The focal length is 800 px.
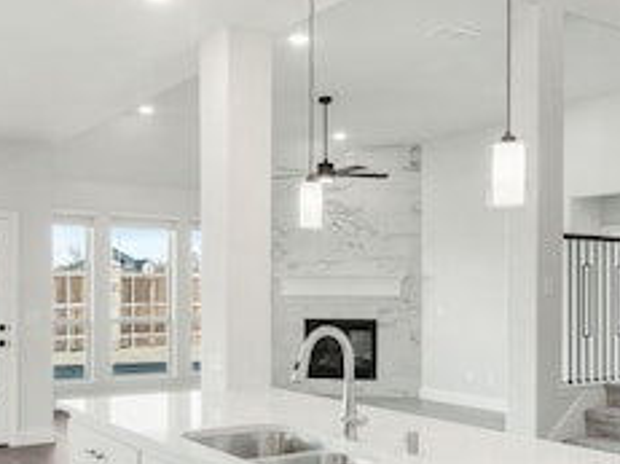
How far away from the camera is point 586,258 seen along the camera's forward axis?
648 cm

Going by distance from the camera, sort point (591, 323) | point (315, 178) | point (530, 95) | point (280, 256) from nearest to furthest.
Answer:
point (315, 178)
point (530, 95)
point (591, 323)
point (280, 256)

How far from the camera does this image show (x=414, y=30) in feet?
17.5

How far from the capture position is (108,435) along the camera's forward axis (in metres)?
3.05

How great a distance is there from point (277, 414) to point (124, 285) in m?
6.81

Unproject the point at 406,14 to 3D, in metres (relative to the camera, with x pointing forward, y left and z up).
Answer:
(5.02, -0.57, 1.32)

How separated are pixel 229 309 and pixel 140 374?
19.9 ft

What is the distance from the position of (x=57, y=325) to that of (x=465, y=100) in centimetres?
523

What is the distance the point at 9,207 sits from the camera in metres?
7.10

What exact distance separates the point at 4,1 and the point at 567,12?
11.3ft

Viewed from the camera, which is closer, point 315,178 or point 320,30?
point 315,178

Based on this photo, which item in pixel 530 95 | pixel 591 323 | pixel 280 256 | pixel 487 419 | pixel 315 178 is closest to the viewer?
pixel 315 178

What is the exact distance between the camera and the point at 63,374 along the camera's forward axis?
923 centimetres

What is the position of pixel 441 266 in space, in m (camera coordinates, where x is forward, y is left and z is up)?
(9.12, -1.43, -0.40)

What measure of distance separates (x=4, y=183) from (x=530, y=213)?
15.1 feet

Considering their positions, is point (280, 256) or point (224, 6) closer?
point (224, 6)

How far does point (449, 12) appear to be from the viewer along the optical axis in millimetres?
5002

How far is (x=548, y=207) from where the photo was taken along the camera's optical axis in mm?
5103

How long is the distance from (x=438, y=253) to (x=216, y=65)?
5401mm

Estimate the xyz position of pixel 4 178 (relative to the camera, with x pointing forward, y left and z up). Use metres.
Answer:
(7.09, 2.79, 0.48)

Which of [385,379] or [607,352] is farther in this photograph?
[385,379]

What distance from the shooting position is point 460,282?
8.89 meters

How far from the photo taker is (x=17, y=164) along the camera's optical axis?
7169 millimetres
